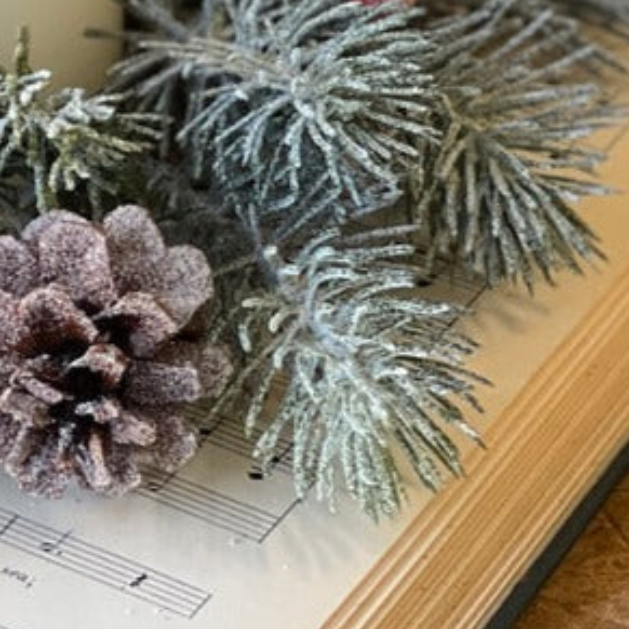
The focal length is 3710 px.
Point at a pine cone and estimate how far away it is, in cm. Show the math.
Pixel: (81, 351)
Edges: (22, 487), (143, 210)
Size in pixels = √((143 − 22)² + (487 − 210)²) = 302 px
Real size ≈ 5.0 cm
Depth = focal length × real size / size in pixels = 3710 × 5.0 / 302 = 61.4 cm
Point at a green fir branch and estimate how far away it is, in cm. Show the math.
Pixel: (279, 85)
Edges: (137, 29), (431, 141)
Size in pixels = √((431 − 137)² + (141 − 29)²) = 315 px
Real size ≈ 5.5 cm
Depth = focal length × real size / size in pixels = 3710 × 5.5 / 315 = 64.8 cm
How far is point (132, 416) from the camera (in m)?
0.616
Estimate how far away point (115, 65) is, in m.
0.664
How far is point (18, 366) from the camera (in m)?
0.616
